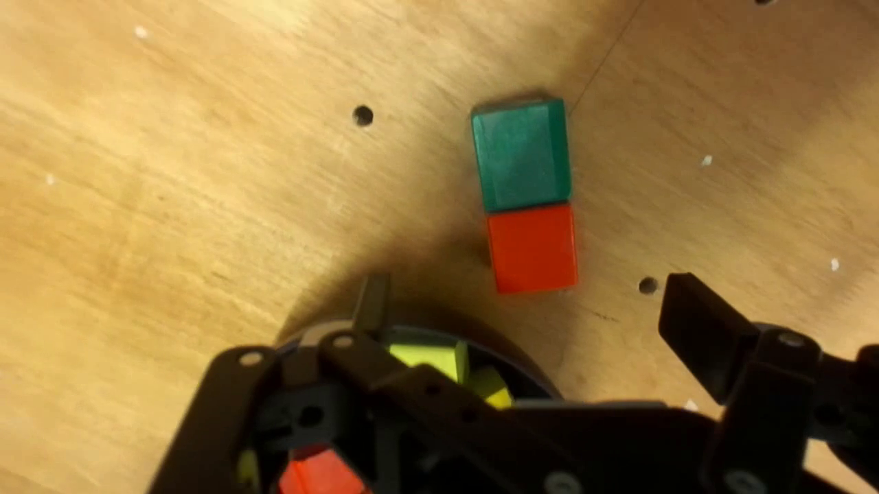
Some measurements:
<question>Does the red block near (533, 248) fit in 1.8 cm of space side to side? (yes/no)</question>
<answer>No.</answer>
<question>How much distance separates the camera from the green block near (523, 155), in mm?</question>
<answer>203</answer>
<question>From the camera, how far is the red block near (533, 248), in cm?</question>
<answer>21.6</answer>
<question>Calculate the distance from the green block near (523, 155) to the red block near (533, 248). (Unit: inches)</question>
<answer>1.6</answer>
